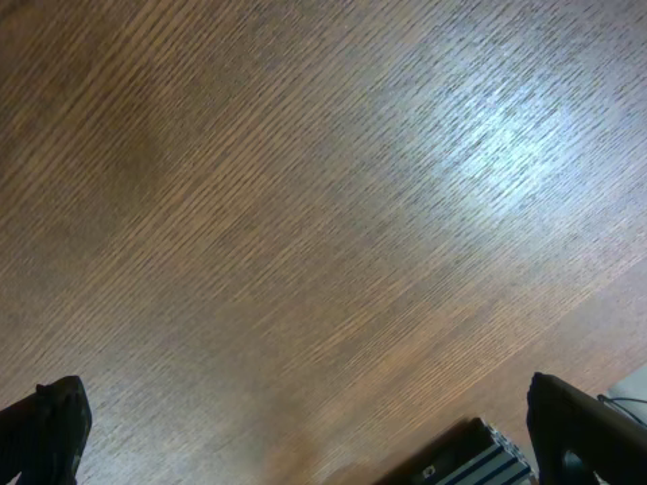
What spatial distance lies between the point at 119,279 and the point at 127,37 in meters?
0.103

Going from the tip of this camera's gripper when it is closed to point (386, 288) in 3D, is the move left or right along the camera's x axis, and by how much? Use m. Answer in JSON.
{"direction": "right", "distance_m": 0.038}

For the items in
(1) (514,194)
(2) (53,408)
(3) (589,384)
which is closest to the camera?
(2) (53,408)

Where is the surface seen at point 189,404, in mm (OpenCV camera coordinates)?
(-76, 92, 243)

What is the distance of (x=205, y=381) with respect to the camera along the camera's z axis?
0.237 m

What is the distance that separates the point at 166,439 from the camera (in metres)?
0.254

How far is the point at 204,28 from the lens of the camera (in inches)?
6.03

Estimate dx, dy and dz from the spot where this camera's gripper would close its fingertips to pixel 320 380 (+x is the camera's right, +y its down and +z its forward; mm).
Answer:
(4, 46, 161)

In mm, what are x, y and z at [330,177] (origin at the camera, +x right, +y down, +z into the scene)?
(3, -29, 193)

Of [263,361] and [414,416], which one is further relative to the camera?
[414,416]

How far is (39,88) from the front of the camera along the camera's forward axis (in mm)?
150

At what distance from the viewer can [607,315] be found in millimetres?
281

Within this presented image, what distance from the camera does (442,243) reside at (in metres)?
0.224

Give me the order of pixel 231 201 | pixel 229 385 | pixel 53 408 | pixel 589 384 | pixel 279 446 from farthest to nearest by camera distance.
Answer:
pixel 589 384, pixel 279 446, pixel 229 385, pixel 231 201, pixel 53 408

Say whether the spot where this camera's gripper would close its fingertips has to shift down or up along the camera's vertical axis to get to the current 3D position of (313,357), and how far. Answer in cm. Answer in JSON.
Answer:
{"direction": "down", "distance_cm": 3.0}

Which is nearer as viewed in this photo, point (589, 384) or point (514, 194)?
point (514, 194)

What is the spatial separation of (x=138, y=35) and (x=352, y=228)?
11.9 centimetres

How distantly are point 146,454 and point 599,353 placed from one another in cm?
29.7

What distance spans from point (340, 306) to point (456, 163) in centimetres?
9.1

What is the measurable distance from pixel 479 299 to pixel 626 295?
0.330 feet

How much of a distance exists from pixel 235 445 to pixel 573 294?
0.732ft

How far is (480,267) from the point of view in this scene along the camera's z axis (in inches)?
9.37

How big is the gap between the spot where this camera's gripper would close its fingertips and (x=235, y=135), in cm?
11.5

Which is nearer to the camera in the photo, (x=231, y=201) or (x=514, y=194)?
(x=231, y=201)

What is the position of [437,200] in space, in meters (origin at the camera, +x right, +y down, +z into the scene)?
(0.054, -0.020, 0.210)

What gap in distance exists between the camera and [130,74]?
155 millimetres

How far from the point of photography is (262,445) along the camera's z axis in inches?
10.78
